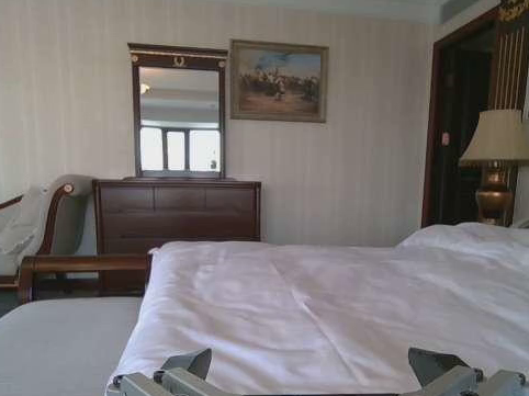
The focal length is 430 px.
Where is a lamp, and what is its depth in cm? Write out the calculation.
Position in the image: (498, 147)
Edges: (477, 204), (520, 110)
Apparent size = sqrt((520 - 477)^2 + (204 - 110)^2) = 103 px
True size: about 58.3 cm
Depth = focal length * true size / apparent size = 430 * 58.3 / 103 = 243.4 cm
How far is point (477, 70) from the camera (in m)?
3.570
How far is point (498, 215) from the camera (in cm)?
267.2
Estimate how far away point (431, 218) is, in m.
3.884
